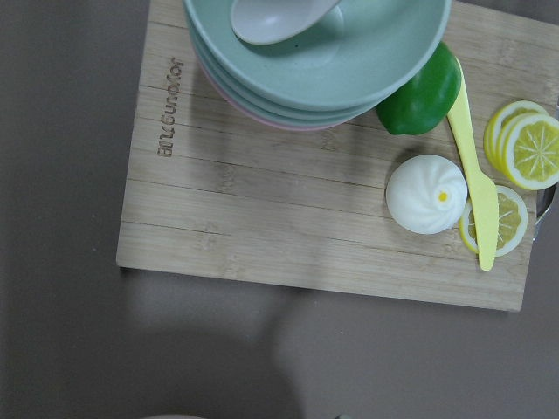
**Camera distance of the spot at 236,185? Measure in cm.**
30.2 centimetres.

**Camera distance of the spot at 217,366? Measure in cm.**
32.6 centimetres.

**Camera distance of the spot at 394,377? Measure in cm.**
34.7 centimetres.

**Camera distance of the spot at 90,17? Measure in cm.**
29.4 centimetres.

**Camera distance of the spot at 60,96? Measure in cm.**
29.5 centimetres.

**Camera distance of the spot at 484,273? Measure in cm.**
33.6 centimetres.

